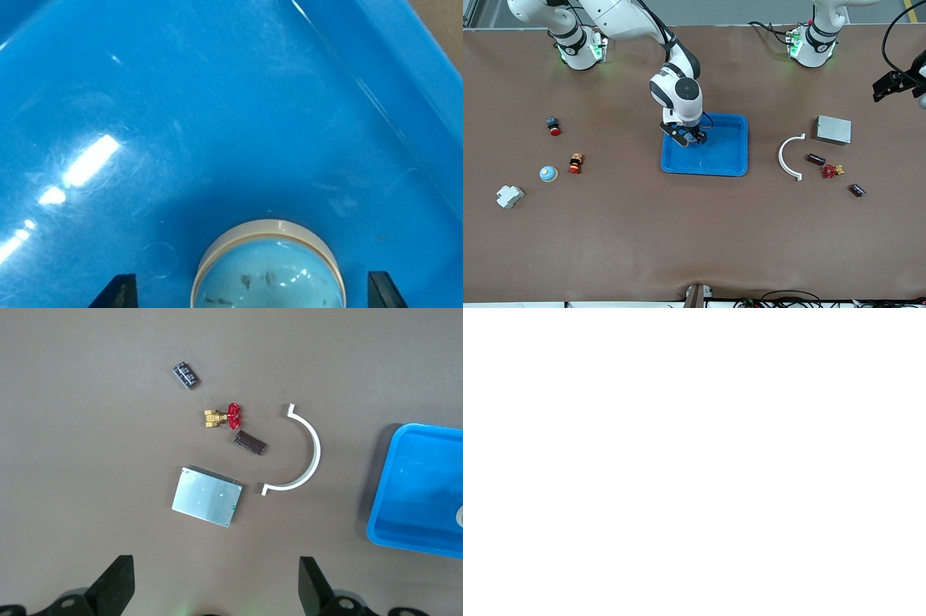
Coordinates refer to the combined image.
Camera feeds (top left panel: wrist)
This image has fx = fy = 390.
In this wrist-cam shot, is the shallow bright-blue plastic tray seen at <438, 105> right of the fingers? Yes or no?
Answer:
Yes.
